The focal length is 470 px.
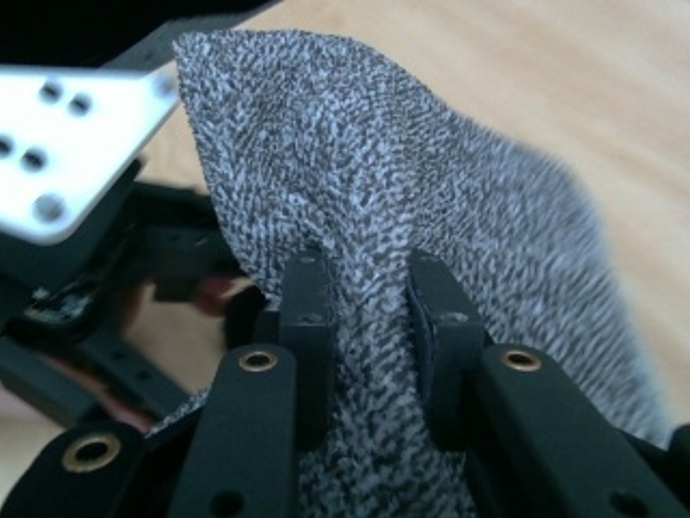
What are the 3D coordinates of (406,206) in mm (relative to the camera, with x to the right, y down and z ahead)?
(12, -11, 95)

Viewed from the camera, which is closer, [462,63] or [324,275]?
[324,275]

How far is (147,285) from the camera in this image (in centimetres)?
18.6

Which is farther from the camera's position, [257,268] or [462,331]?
[257,268]

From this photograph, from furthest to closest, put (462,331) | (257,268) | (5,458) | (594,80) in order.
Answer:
(594,80) → (5,458) → (257,268) → (462,331)

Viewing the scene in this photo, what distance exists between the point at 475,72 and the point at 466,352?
28.3 centimetres

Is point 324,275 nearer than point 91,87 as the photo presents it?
Yes

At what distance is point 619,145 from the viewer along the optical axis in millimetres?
279

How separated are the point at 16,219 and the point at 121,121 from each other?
37 millimetres

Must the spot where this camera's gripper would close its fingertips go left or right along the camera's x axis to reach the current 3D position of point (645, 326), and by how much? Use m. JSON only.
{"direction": "right", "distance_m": 0.142}

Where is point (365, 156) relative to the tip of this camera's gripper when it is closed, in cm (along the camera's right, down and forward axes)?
(0.1, -2.8, -1.2)

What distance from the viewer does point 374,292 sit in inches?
3.36

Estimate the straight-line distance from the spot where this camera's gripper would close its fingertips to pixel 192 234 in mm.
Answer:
88

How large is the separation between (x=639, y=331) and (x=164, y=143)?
0.985ft

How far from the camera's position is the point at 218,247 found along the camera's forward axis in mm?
179

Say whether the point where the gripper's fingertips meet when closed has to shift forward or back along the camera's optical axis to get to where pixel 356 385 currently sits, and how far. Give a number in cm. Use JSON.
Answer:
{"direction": "back", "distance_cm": 3.4}

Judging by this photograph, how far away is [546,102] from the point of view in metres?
0.30

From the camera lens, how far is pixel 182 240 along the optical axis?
17.1 centimetres

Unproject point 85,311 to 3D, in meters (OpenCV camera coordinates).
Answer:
(-0.078, 0.016, 0.136)

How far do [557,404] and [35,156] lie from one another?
0.11m

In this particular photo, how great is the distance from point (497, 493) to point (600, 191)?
247mm

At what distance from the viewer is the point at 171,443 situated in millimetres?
64

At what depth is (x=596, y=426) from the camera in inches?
2.32

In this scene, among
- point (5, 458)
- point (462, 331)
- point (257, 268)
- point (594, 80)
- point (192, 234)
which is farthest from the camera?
point (594, 80)

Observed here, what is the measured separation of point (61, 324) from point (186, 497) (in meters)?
0.11

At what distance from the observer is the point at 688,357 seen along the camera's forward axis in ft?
0.74

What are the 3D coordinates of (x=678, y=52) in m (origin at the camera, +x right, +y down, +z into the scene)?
(0.209, -0.130, 0.304)
